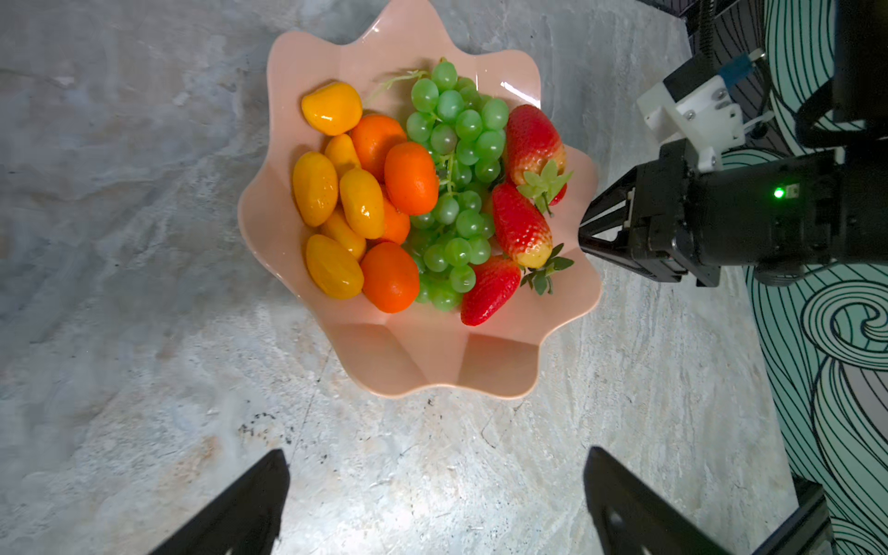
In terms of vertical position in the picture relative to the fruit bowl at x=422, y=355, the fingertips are further down.
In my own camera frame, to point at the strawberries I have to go up.
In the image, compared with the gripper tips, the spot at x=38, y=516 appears lower.
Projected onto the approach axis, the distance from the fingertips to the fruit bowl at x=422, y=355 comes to 0.092 meters.
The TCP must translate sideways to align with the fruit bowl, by 0.010 meters to the left.
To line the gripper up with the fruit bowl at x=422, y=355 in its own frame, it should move 0.010 meters to the left and 0.037 meters down.
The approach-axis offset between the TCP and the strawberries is 0.143 meters.
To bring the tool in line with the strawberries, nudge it right.
